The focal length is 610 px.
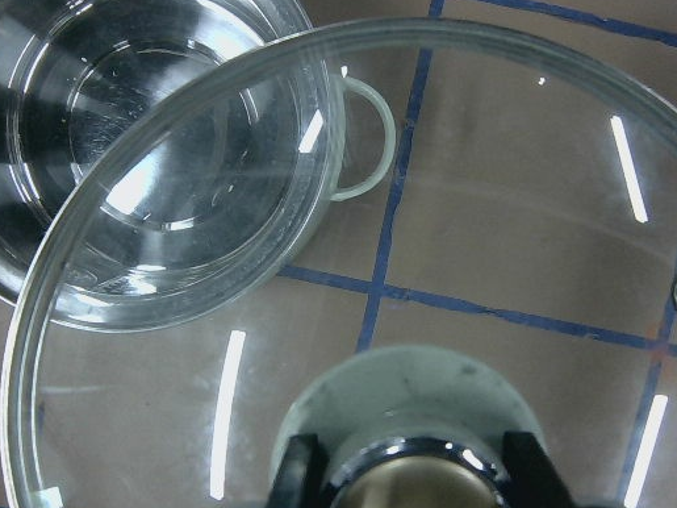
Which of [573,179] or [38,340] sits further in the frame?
[573,179]

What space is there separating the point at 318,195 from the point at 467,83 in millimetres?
143

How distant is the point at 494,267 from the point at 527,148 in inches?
4.75

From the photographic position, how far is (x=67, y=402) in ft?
1.392

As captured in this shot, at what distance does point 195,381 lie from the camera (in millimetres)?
458

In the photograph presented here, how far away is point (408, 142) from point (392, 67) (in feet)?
0.215

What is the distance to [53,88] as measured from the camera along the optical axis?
0.414 metres

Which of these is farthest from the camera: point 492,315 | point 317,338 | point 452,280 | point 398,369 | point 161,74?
point 452,280

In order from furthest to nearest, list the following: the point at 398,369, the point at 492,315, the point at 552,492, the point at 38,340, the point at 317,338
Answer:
the point at 317,338 > the point at 492,315 > the point at 38,340 > the point at 398,369 > the point at 552,492

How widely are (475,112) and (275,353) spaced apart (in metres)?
0.244

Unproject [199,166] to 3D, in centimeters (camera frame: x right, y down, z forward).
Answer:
(-9.6, -6.0, 42.5)

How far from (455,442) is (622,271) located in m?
0.449

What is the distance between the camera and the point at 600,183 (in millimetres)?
433

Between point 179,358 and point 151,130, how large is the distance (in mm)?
296

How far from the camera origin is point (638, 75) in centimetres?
46.1

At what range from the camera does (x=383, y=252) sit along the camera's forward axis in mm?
488

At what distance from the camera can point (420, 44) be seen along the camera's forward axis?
0.639 ft

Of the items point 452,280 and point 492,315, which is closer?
point 492,315

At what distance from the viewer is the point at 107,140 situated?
43.3 cm

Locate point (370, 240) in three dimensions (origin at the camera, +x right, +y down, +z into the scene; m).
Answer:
(0.027, -0.012, 0.529)

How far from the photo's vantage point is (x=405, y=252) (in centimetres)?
54.3

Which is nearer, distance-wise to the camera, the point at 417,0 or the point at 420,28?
the point at 420,28

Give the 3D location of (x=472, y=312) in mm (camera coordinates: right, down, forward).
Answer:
(104, 46, 472)
